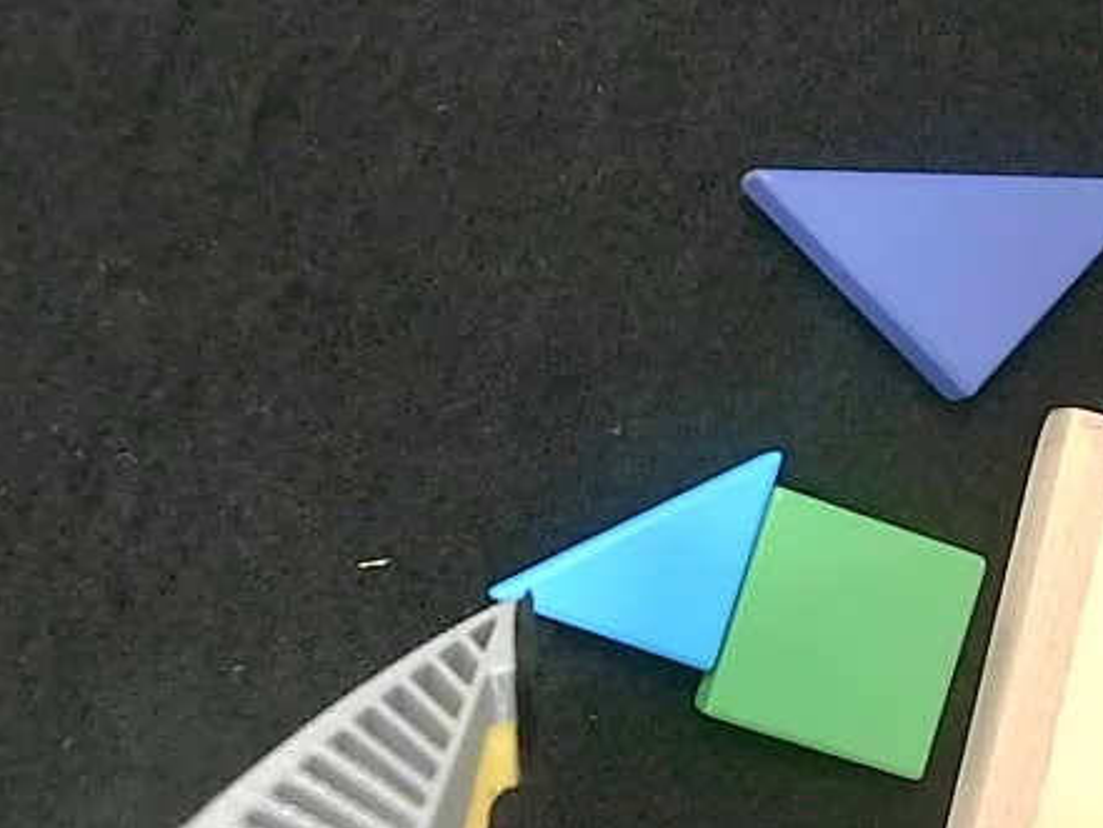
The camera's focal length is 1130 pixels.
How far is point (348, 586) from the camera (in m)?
0.164
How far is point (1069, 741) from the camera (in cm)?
17.7
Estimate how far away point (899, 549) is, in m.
0.167
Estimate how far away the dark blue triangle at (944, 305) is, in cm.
16.7
